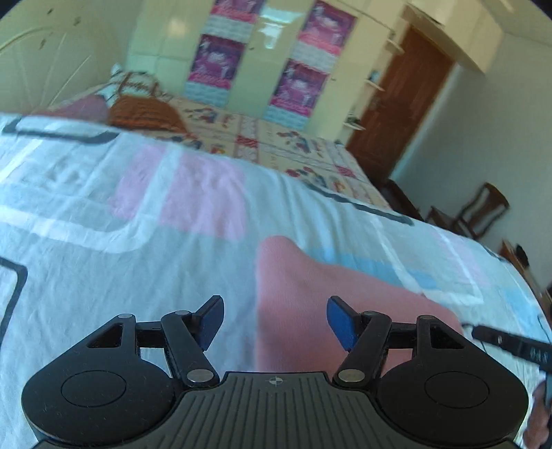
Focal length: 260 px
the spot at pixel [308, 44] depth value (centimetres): 168.7
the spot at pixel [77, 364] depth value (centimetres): 5.2
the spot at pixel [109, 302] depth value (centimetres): 18.1
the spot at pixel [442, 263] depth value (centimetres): 45.3
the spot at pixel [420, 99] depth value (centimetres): 249.4
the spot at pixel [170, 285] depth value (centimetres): 22.0
